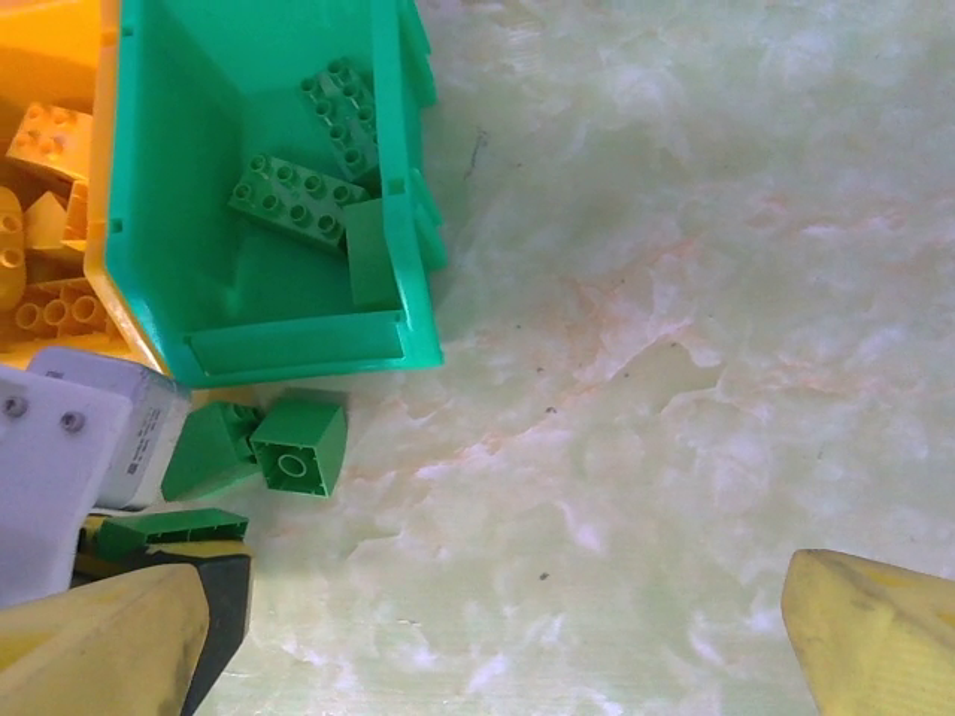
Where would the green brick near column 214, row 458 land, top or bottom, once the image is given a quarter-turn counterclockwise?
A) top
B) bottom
B)
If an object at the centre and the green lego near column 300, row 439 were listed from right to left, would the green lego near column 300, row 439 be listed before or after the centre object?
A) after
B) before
A)
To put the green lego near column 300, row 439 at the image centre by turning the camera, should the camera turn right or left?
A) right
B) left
B)
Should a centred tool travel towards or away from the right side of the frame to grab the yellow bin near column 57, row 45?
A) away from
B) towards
A)
